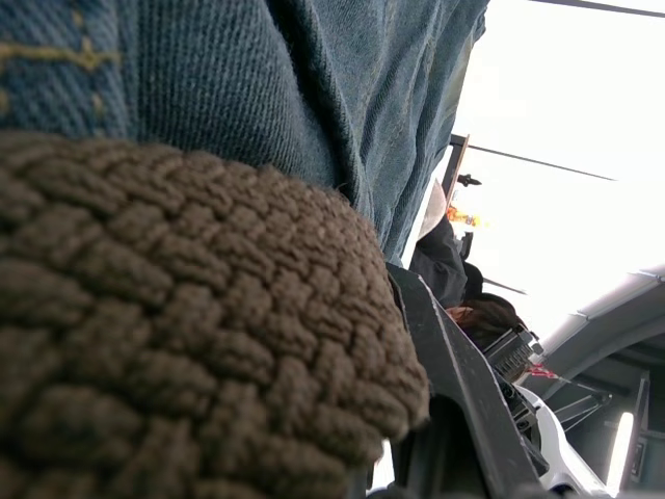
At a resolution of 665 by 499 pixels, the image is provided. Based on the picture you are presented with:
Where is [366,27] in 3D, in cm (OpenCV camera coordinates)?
(1.0, -6.1, 11.3)

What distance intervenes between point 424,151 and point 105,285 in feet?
0.676

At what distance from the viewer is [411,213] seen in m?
0.244

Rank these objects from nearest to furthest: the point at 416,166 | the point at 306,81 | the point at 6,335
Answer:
the point at 6,335
the point at 306,81
the point at 416,166

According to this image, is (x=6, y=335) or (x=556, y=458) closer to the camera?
(x=6, y=335)

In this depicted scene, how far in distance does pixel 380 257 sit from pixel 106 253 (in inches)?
1.76

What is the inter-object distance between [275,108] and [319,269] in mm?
32

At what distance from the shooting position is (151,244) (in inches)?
1.97

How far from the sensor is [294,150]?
8.1cm

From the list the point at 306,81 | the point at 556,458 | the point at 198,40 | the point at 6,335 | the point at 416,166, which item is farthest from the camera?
the point at 416,166

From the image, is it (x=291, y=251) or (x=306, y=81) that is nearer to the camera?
(x=291, y=251)

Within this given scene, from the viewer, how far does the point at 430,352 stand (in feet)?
0.216

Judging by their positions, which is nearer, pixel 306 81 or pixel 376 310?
pixel 376 310

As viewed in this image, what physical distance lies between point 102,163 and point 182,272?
17 millimetres

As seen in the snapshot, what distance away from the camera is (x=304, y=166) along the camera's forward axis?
87 millimetres

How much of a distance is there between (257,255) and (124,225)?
18 mm

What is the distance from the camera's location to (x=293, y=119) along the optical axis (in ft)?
0.257

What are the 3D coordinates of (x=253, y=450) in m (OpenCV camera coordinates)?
(-0.009, 0.023, 0.046)

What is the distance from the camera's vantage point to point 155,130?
64 millimetres

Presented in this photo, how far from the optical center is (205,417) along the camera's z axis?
45mm

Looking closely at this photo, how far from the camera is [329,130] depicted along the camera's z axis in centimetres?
9.4

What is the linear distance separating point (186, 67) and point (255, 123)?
1.4 centimetres

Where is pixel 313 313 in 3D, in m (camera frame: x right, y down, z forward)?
(-0.003, 0.010, 0.058)
